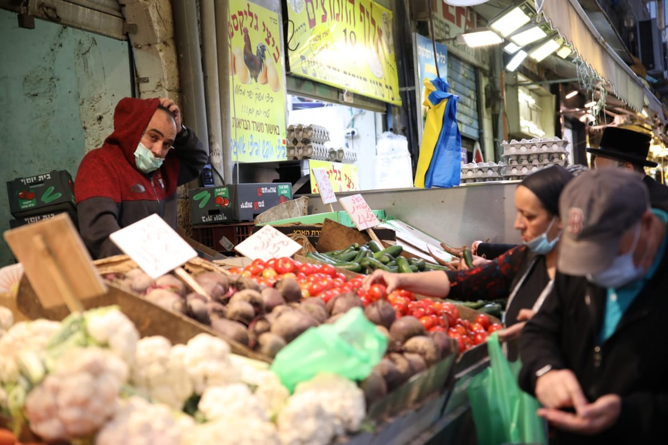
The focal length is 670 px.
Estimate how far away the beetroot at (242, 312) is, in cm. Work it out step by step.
Edge pixels: (225, 312), (255, 312)
Real span ≈ 10.1 cm
Span in the image = 255 - 225 = 30 px
Depth = focal length × real span / span in the image = 670 × 10.1 / 30 = 225.6 cm
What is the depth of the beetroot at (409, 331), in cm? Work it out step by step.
Edge pixels: (390, 337), (421, 323)
Real span ≈ 12.0 cm
Span in the image = √((421 - 390)² + (337 - 323)²) = 34 px
Depth = focal length × real span / span in the image = 670 × 12.0 / 34 = 236.5 cm
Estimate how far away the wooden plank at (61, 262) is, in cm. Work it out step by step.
Edge pixels: (34, 222), (82, 310)
Real span ≈ 25.1 cm
Span in the image = √((82 - 34)² + (310 - 222)²) = 100 px
Depth = focal length × real span / span in the image = 670 × 25.1 / 100 = 168.2 cm
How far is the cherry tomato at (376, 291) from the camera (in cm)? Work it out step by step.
Edge pixels: (366, 294), (387, 294)
Real span ≈ 9.2 cm
Span in the image = 387 - 366 = 21 px
Depth = focal length × real span / span in the image = 670 × 9.2 / 21 = 293.5 cm
